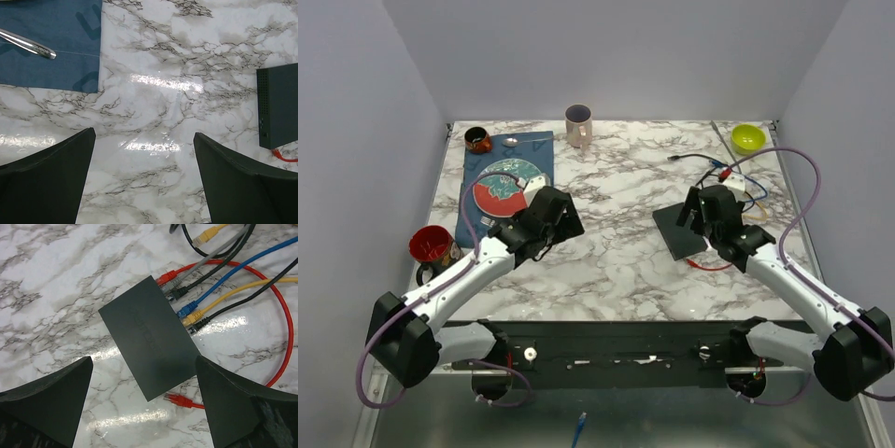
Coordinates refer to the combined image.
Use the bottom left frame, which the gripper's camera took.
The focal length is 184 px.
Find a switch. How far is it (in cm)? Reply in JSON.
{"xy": [149, 343], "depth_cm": 26.6}
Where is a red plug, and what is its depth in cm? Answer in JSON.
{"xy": [166, 277], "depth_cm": 27.9}
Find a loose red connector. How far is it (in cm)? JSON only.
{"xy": [178, 400], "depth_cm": 26.6}
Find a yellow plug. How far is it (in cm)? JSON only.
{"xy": [195, 317], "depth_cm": 26.6}
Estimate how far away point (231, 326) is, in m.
0.27
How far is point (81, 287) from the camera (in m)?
0.32
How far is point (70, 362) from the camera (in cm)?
31.5
